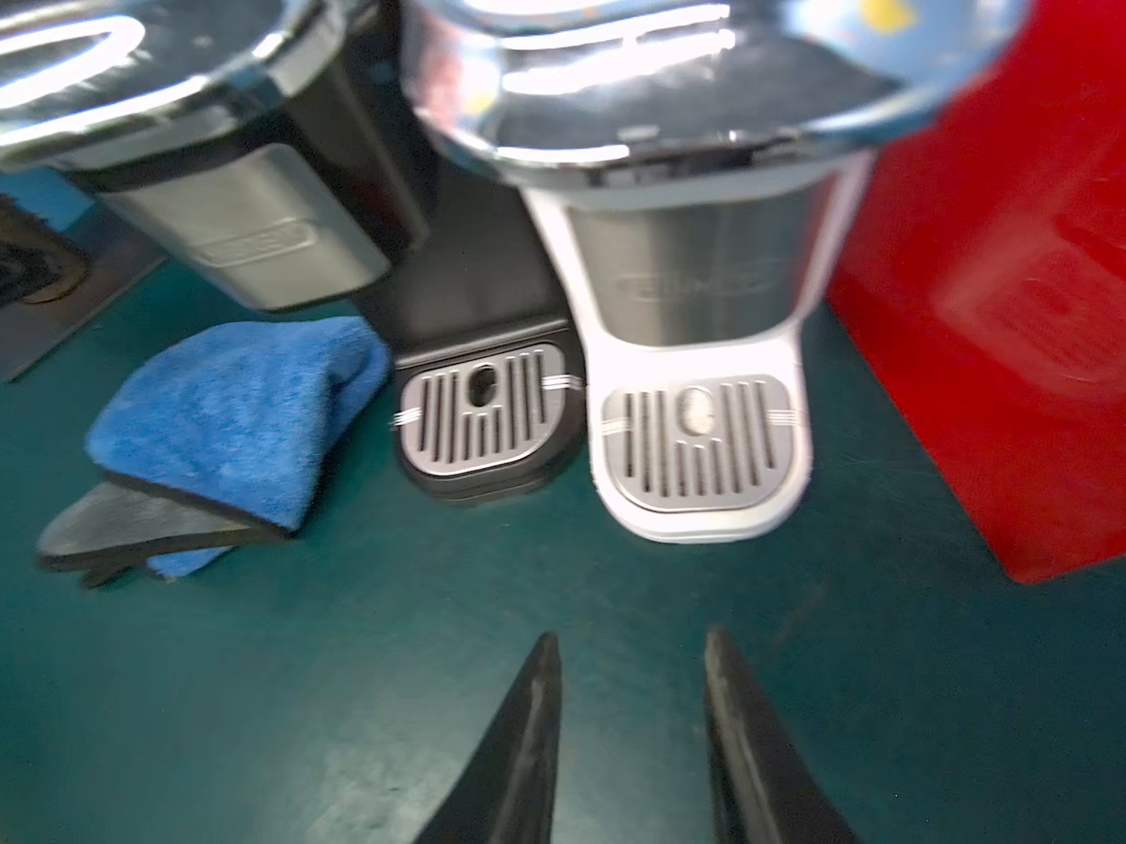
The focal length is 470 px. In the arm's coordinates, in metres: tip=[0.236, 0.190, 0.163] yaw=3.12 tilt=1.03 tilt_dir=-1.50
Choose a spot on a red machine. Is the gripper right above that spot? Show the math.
Red machine: at (1065, 291)
Spot straight below the gripper: (670, 705)
Error right in the image ≈ 0.146 m
Error up in the image ≈ 0.109 m
Image right, in the arm's axes = (cos(yaw), sin(yaw)) = (cos(3.12), sin(3.12)) = (-1.000, 0.022)
Image up, in the arm's axes = (-sin(yaw), cos(yaw)) = (-0.022, -1.000)
Move = error right · image right + error up · image up = 0.146 · (-1.000, 0.022) + 0.109 · (-0.022, -1.000) = (-0.148, -0.106) m
Target = tip + move = (0.236, 0.190) + (-0.148, -0.106) = (0.088, 0.084) m
Length of the move = √((-0.148)² + (-0.106)²) = 0.182 m
Lined up (within 0.02 m)? 0.182 ≥ 0.02, so no
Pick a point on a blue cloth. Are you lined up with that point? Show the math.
Blue cloth: at (225, 420)
Spot straight below the gripper: (670, 705)
Error right in the image ≈ -0.248 m
Error up in the image ≈ 0.131 m
Image right, in the arm's axes = (cos(yaw), sin(yaw)) = (cos(3.12), sin(3.12)) = (-1.000, 0.022)
Image up, in the arm's axes = (-sin(yaw), cos(yaw)) = (-0.022, -1.000)
Move = error right · image right + error up · image up = -0.248 · (-1.000, 0.022) + 0.131 · (-0.022, -1.000) = (0.245, -0.136) m
Target = tip + move = (0.236, 0.190) + (0.245, -0.136) = (0.481, 0.054) m
Length of the move = √(0.245² + (-0.136)²) = 0.280 m
Lined up (within 0.02 m)? 0.280 ≥ 0.02, so no
